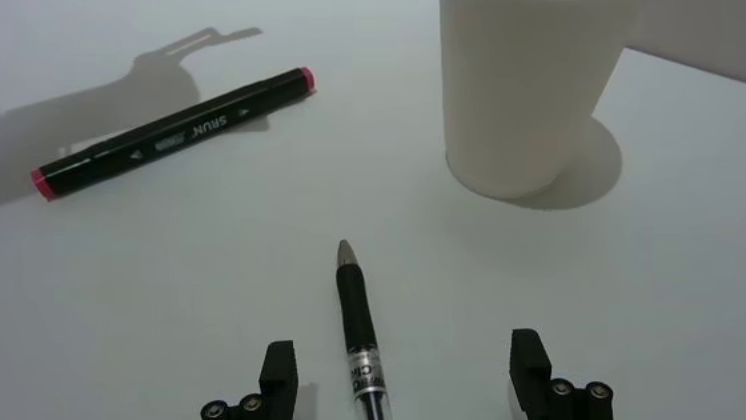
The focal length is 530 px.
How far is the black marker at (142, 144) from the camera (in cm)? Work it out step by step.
True size ≈ 15.5 cm
Endpoints: (36, 186), (313, 79)
Apparent size = √((313 − 36)² + (186 − 79)²) = 297 px
Distance from the camera = focal length × true size ÷ apparent size = 530 × 15.5 ÷ 297 = 27.7 cm
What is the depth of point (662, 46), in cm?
35.3
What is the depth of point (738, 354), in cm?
21.8
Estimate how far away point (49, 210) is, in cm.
25.8
